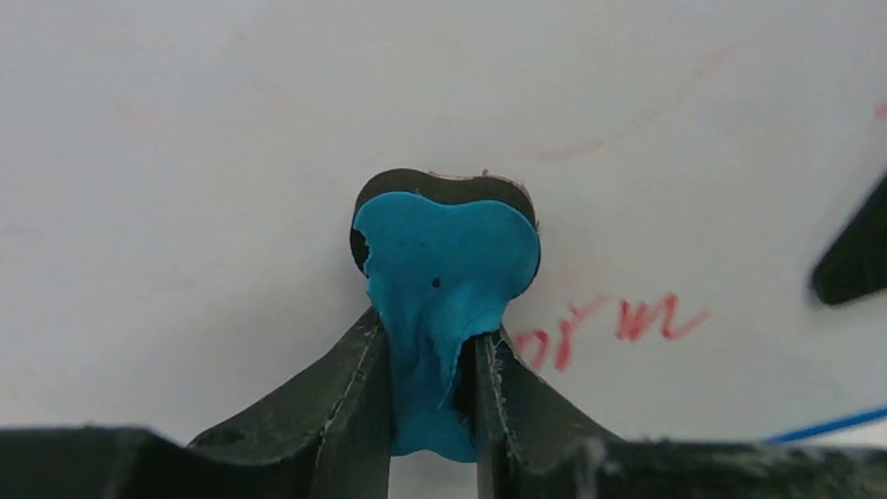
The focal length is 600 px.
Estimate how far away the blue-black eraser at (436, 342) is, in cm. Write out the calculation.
Actual span: about 5.3 cm
Opposite edges: (426, 450), (449, 205)
Span in the image = sqrt((449 - 426)^2 + (450 - 205)^2) = 246 px
Depth = focal length * actual span / span in the image = 600 * 5.3 / 246 = 12.9 cm
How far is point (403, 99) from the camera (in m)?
0.131
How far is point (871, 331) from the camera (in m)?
0.187
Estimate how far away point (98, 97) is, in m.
0.122
